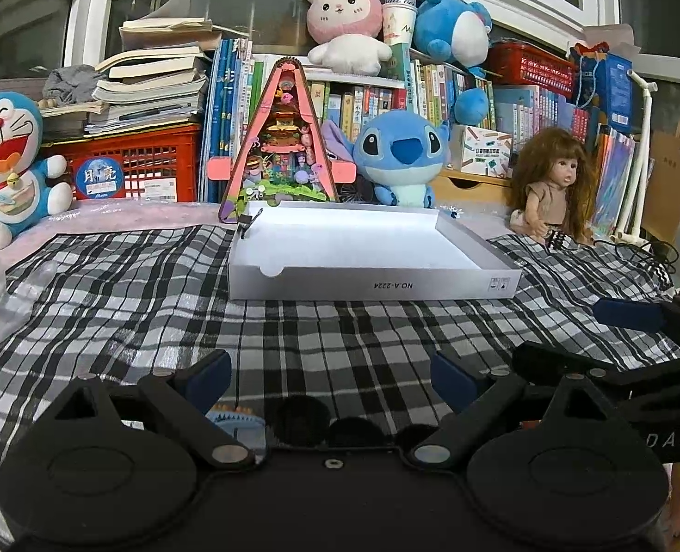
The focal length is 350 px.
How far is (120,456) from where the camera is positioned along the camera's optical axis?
51 millimetres

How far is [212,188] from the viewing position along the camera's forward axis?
0.56 m

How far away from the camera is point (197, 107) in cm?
47.9

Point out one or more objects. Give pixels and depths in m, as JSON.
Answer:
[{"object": "checked cloth", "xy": [118, 303], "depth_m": 0.269}]

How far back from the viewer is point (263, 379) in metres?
0.22

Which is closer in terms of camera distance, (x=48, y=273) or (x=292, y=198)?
(x=48, y=273)

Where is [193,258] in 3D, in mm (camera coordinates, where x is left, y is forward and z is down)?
(154, 341, -18)

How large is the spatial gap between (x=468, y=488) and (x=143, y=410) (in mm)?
81

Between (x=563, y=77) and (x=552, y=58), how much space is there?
5.7 centimetres

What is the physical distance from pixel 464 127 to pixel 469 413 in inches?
25.97

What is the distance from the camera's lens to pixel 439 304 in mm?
328

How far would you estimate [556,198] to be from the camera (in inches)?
22.56

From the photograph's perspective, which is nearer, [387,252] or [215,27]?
[387,252]

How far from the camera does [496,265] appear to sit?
389mm

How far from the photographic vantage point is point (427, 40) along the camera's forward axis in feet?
1.88

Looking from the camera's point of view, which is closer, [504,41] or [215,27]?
[215,27]

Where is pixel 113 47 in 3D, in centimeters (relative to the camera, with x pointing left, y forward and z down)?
(56.6, 57.9, -57.2)

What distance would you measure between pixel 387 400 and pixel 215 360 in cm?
13.3
